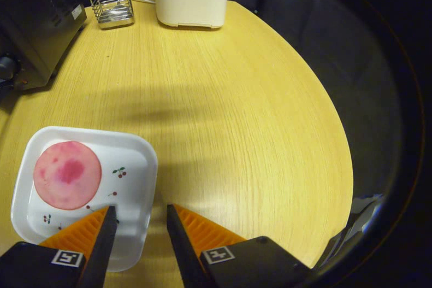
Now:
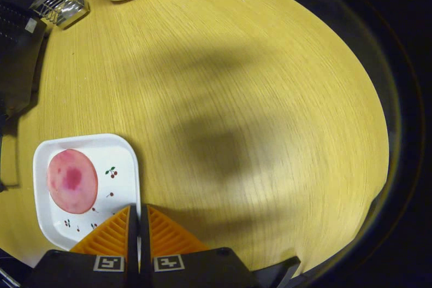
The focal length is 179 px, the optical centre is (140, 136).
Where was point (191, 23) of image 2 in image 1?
[227, 72]
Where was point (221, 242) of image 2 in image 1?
hidden
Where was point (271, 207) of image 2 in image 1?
[255, 230]
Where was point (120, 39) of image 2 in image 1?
[162, 62]
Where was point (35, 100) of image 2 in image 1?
[50, 84]
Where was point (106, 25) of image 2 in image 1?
[148, 44]
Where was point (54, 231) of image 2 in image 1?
[26, 225]
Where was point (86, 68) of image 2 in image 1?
[120, 75]
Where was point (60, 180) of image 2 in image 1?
[54, 170]
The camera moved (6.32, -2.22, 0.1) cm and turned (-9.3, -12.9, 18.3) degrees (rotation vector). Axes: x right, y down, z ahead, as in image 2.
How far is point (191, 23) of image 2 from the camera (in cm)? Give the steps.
Same point in image 1: (227, 72)
Lens distortion: too large to triangulate
Depth by eye ≈ 17.0 cm
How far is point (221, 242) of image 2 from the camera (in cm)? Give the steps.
Same point in image 1: hidden, so can't triangulate
Depth by eye ≈ 12.5 cm
